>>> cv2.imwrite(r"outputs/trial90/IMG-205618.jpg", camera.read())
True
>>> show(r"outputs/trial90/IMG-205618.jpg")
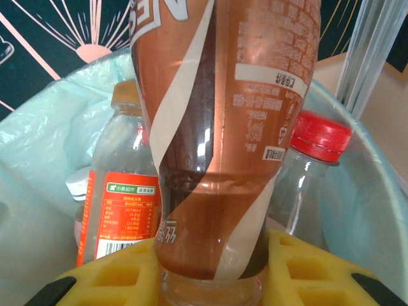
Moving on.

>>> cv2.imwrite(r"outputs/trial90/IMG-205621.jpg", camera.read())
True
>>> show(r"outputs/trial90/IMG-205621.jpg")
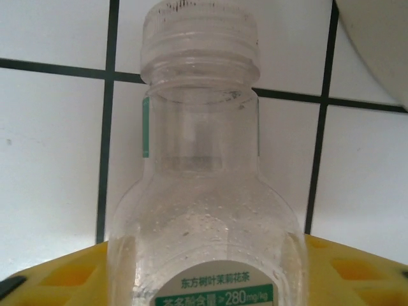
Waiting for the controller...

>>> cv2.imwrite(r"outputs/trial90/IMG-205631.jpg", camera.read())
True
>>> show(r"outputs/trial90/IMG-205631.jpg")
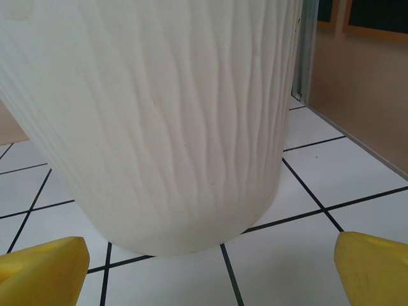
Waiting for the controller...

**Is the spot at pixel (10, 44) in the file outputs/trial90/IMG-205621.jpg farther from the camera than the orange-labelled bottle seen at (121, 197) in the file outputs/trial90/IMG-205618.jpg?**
No.

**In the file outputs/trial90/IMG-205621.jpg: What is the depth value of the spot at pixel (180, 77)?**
3.3 inches.

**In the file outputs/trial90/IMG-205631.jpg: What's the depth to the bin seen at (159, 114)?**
5.2 inches.

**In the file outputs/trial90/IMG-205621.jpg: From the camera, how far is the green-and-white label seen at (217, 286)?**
2.3 inches.

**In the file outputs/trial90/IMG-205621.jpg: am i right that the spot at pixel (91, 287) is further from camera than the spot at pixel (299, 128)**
No.

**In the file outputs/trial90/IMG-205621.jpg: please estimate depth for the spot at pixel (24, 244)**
4.3 inches.

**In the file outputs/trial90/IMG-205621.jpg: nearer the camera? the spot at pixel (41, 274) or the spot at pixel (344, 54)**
The spot at pixel (41, 274).

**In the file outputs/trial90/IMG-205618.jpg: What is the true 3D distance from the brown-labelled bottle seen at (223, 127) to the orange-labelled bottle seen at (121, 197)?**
5.5 inches.

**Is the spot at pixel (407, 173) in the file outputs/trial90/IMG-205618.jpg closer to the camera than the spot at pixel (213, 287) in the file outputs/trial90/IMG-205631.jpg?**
No.

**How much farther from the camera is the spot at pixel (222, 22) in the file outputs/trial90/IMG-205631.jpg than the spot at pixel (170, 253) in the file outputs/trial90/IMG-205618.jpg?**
1.8 inches.

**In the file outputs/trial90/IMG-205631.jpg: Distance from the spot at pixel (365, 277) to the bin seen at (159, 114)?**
4.3 inches.

